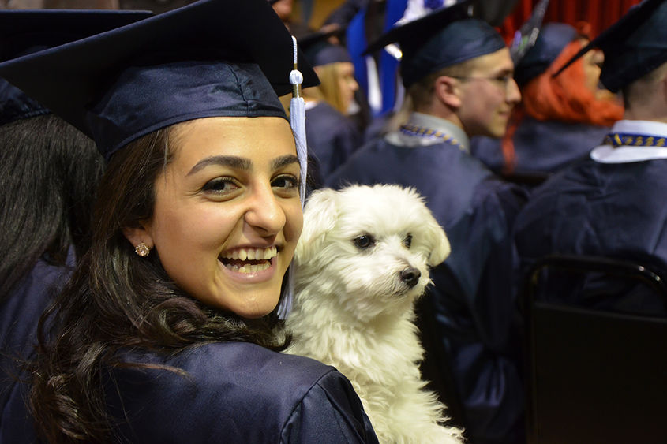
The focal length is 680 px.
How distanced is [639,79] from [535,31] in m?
1.87

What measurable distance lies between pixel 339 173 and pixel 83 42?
180cm

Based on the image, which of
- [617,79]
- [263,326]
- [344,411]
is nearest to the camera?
[344,411]

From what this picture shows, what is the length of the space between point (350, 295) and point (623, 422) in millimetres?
1183

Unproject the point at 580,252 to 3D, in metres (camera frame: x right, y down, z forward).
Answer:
(0.89, 0.11, 2.43)

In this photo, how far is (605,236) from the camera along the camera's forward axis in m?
2.37

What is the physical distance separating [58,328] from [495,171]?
3.71 meters

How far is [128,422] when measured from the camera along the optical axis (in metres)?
1.13

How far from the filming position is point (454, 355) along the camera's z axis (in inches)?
97.0

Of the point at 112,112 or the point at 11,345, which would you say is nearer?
the point at 112,112

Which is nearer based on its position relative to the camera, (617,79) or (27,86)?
(27,86)

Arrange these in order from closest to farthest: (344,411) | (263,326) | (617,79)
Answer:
(344,411) < (263,326) < (617,79)

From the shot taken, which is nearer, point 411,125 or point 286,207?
point 286,207

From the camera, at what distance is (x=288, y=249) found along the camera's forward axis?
1270 mm

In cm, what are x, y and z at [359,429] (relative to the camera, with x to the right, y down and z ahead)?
(4, 34, 111)

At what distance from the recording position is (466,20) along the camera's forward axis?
9.95ft

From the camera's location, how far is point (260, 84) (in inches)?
48.8

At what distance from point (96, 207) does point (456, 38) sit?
85.0 inches

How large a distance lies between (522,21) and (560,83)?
1.62m

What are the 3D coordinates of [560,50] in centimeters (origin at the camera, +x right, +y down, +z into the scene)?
(139, -106, 414)

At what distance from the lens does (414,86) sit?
312 centimetres

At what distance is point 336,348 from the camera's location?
4.72ft

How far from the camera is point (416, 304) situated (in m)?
1.88
